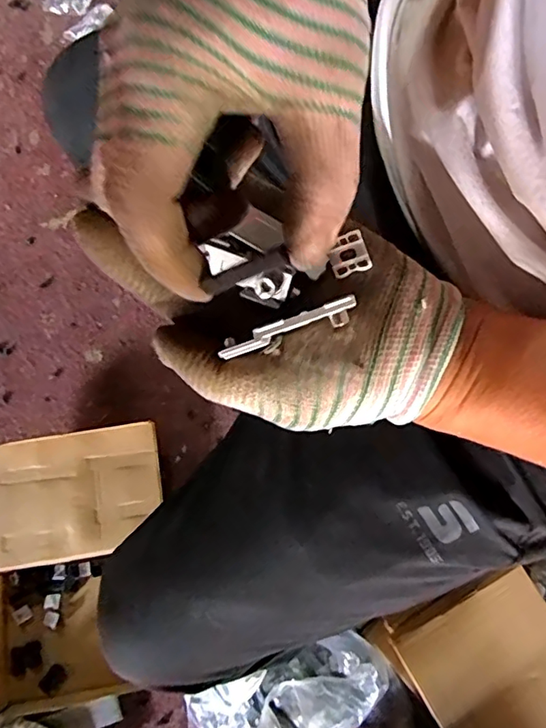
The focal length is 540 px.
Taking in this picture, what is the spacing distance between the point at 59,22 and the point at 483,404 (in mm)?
1183

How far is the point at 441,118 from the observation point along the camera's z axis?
26.1 cm

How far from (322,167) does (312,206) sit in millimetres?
14

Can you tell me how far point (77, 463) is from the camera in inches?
32.16

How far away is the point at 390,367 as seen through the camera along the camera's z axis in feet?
0.776

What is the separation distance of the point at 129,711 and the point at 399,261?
0.794 m

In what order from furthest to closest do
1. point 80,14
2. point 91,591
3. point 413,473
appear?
point 80,14, point 91,591, point 413,473

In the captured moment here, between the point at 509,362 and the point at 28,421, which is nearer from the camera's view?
the point at 509,362

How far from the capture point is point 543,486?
29.9 cm

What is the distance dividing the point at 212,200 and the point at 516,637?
66.6 centimetres

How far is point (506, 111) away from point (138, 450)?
2.328ft

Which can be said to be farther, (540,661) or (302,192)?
(540,661)

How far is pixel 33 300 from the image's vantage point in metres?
0.936

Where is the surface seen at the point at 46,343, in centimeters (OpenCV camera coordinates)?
(-37.7, -3.3, 91.7)

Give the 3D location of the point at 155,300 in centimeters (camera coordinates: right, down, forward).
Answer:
(-5.4, -2.9, 24.9)

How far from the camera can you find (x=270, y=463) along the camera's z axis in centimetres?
33.9

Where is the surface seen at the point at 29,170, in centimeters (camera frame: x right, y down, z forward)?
(-43.7, -34.8, 99.4)

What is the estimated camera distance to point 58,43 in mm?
1062

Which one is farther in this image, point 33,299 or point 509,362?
point 33,299

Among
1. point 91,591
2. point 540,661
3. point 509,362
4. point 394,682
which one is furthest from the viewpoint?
point 91,591

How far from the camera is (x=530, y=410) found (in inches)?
8.94

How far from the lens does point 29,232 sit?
966 millimetres

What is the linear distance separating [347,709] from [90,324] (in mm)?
688
